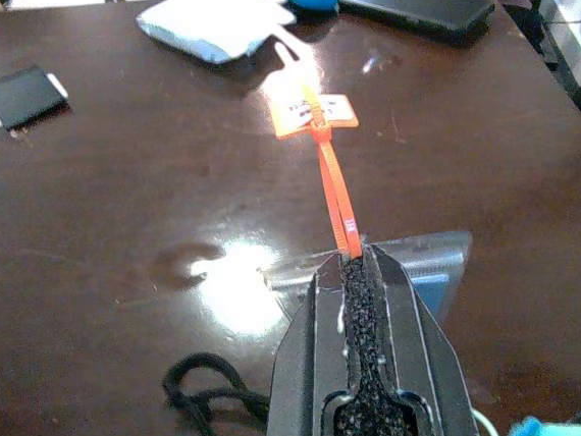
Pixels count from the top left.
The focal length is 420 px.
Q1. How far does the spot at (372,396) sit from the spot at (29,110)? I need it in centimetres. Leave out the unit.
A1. 44.5

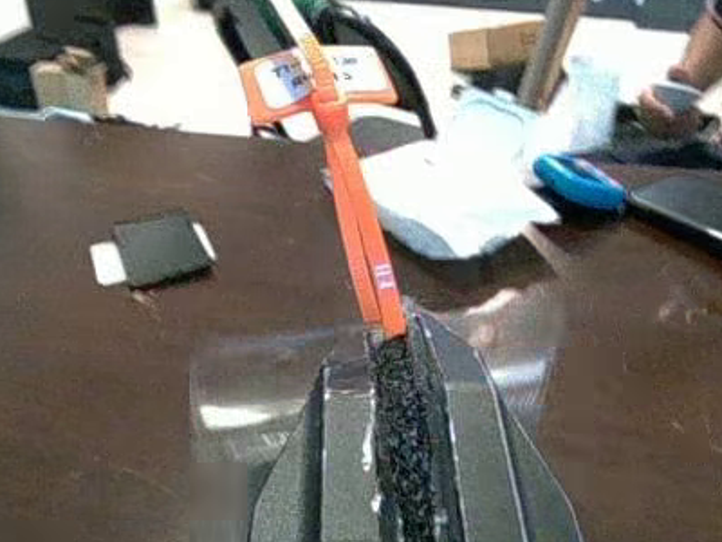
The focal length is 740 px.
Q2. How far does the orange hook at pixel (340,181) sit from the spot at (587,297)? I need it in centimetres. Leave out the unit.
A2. 38.6

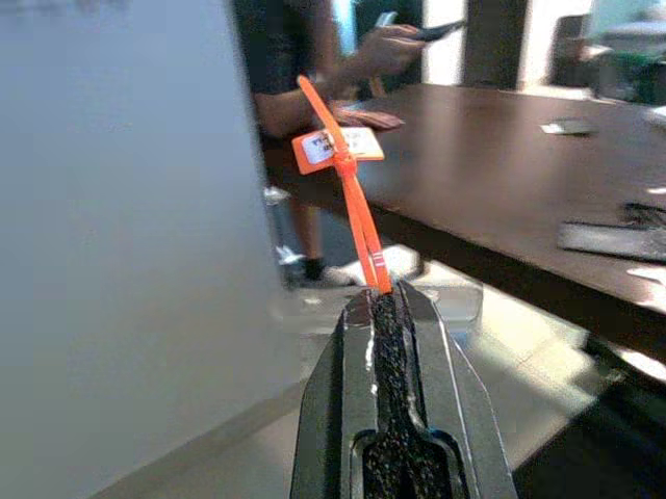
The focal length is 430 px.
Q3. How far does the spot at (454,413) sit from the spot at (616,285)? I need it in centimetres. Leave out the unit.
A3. 39.7

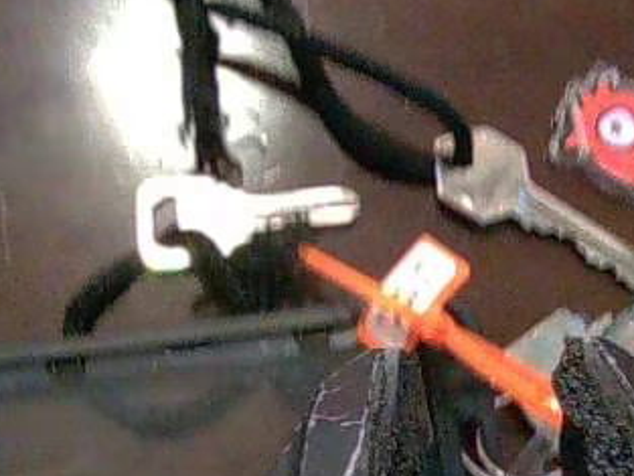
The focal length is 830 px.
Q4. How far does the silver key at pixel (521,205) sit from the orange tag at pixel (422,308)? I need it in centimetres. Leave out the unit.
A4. 4.4

